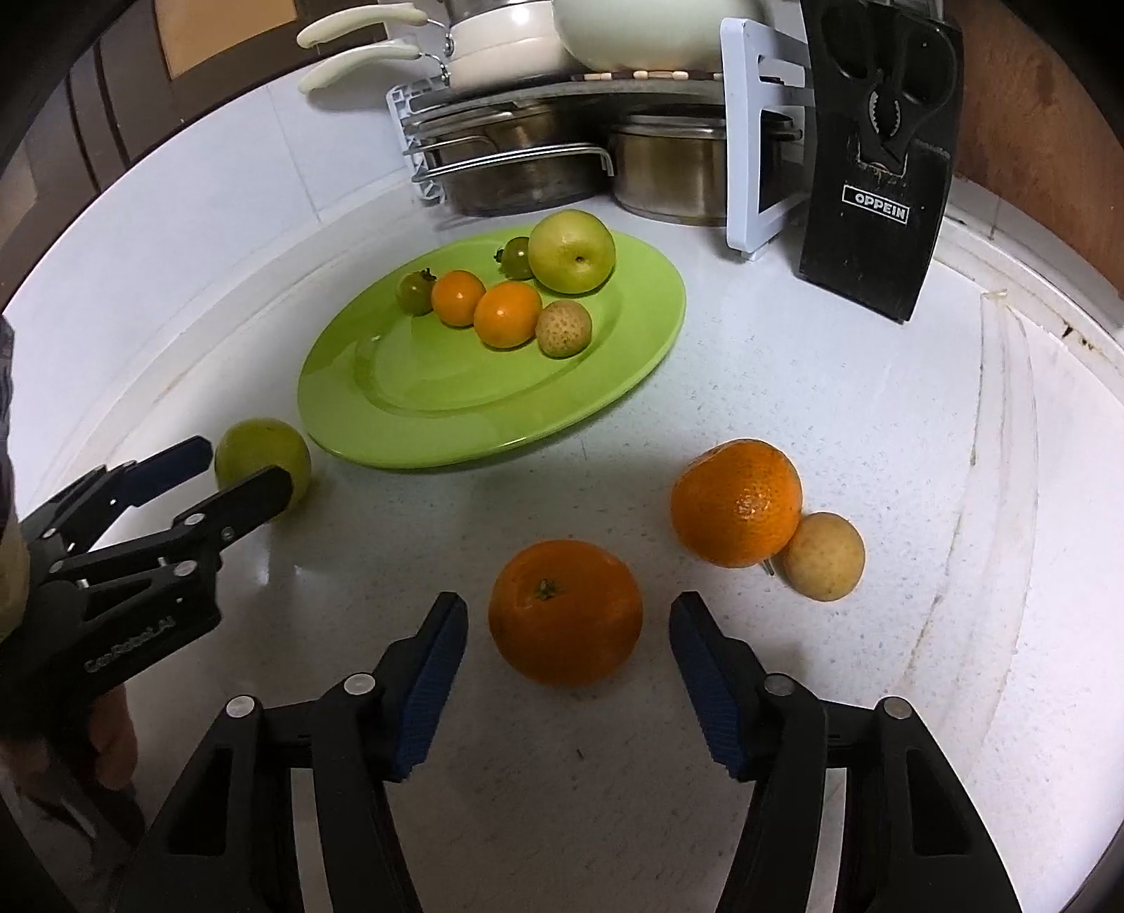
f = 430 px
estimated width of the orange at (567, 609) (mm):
40
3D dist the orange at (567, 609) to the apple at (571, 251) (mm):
184
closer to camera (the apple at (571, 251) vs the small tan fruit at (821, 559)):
small tan fruit
